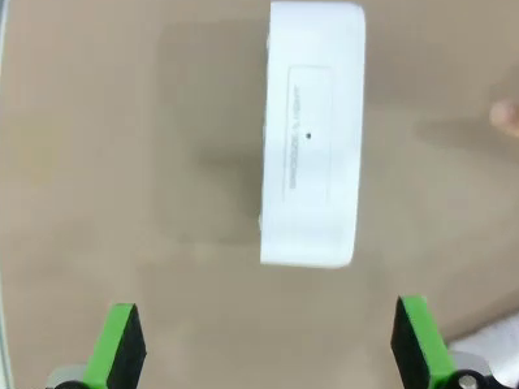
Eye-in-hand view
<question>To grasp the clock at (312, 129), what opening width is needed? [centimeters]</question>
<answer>My estimate is 4.7 centimeters.</answer>
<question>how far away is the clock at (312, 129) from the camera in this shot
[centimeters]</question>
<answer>22.2 centimeters or so.</answer>
